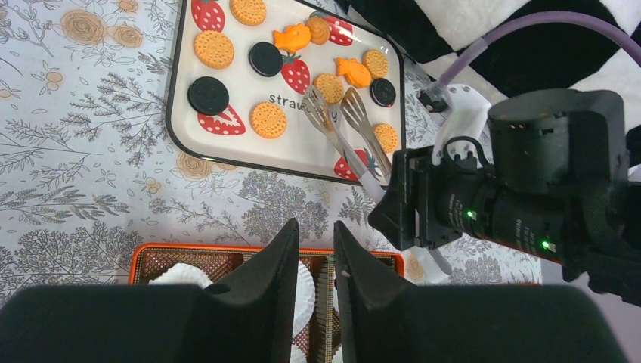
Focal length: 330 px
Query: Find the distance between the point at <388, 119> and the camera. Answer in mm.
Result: roughly 536 millimetres
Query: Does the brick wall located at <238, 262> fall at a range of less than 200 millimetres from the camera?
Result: brick wall not visible
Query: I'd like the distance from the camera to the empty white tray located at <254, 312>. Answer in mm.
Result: no empty white tray in view
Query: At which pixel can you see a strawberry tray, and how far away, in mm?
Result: <238, 87>, 417 millimetres
